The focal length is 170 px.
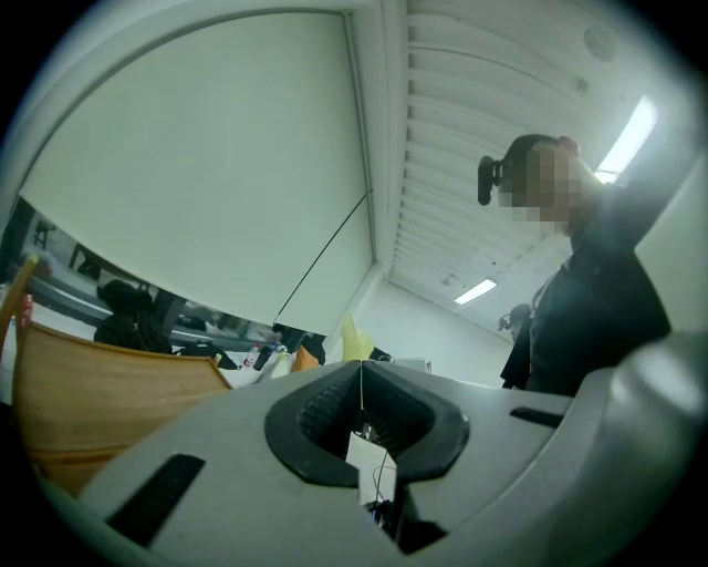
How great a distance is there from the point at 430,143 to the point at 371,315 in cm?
333.0

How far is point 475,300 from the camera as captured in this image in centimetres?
305.1

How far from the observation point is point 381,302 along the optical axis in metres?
3.952

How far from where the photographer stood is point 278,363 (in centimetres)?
121.7

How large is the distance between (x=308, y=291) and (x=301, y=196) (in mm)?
952

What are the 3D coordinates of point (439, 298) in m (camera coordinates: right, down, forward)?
(1.944, 0.406, 3.721)

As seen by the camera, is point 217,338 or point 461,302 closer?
point 217,338

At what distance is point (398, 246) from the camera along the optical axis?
3125mm

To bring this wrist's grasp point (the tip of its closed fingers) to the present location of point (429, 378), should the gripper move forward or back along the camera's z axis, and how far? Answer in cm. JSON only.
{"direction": "back", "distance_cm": 3.3}

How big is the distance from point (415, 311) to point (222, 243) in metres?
3.860

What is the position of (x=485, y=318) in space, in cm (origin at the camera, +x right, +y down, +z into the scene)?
(285.7, 83.2, 318.3)

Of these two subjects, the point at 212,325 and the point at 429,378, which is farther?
the point at 212,325

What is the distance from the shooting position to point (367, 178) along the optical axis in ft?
5.617

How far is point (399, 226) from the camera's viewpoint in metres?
2.653

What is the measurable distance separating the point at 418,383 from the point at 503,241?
8.385 feet

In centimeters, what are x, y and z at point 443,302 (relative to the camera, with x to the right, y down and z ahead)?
(202.9, 51.3, 370.9)

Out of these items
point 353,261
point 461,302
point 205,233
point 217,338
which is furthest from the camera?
point 461,302

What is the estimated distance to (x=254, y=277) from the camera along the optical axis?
101.2 centimetres

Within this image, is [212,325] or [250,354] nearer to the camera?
[250,354]

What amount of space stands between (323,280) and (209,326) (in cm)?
124.1

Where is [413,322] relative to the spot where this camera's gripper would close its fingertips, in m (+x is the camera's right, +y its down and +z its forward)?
(1.288, 0.915, 3.624)

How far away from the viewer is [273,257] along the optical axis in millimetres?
1100

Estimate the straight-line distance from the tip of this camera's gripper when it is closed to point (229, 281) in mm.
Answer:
1057

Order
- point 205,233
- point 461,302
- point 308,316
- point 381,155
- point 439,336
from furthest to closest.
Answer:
point 439,336 > point 461,302 > point 308,316 > point 381,155 > point 205,233

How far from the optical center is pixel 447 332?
3.571 meters

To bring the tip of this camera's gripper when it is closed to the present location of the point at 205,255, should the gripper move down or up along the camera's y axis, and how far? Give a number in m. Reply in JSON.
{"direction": "up", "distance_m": 0.183}

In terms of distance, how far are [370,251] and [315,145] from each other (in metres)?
2.123
